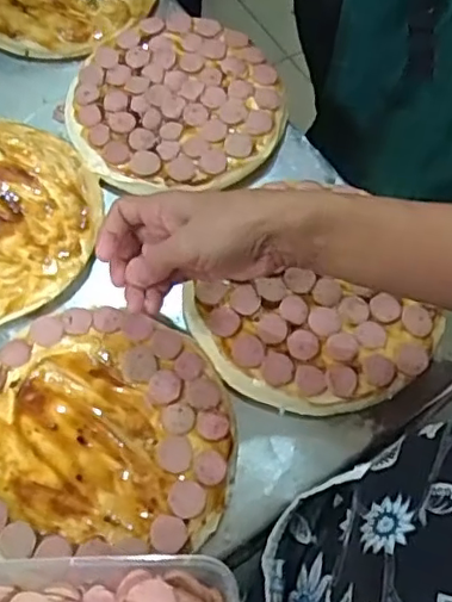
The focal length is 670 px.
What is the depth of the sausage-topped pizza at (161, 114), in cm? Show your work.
Edge pixels: (65, 103), (286, 103)
True size ≈ 20.5 cm
Apparent size = 286 - 65 = 221 px
Distance from the camera = focal length · true size / apparent size = 670 · 20.5 / 221 = 62.1 cm
